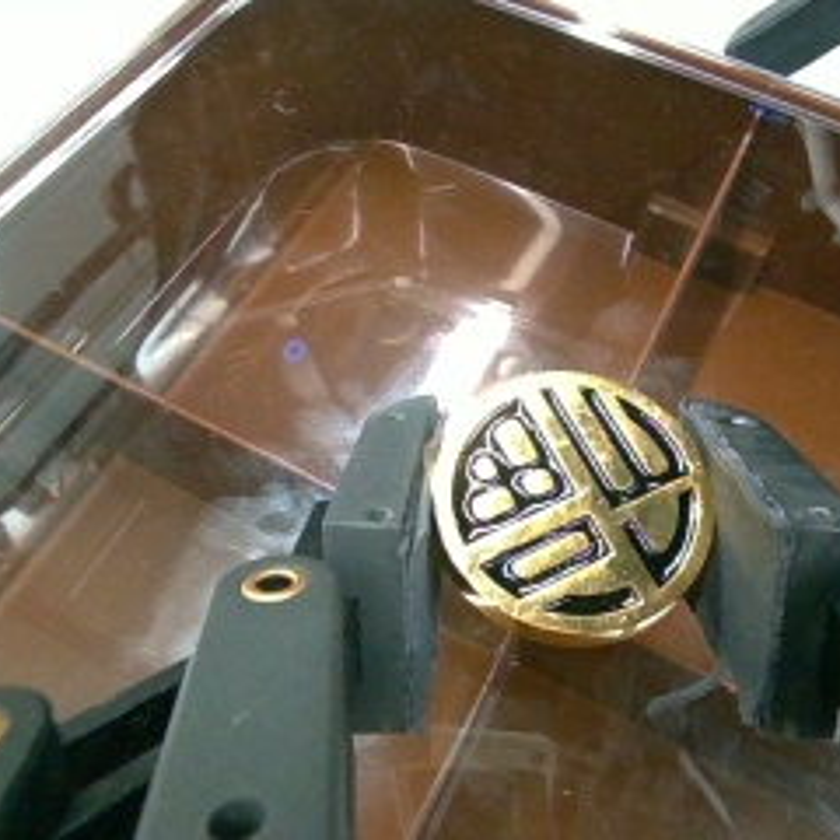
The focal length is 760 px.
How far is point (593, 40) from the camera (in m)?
0.189
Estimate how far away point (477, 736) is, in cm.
16.4
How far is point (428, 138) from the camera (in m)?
0.239
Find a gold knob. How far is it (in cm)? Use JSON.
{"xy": [568, 505], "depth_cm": 8.9}
